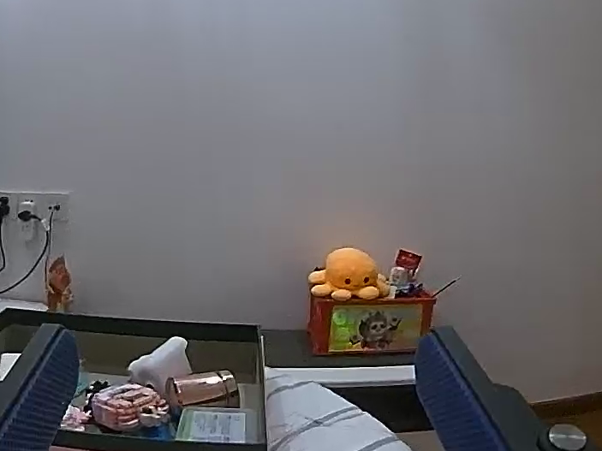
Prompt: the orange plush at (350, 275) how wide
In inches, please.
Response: 7.5 in

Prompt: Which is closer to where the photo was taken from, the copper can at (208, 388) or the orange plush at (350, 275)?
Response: The copper can

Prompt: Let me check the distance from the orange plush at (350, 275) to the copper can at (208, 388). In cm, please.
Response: 99.6 cm

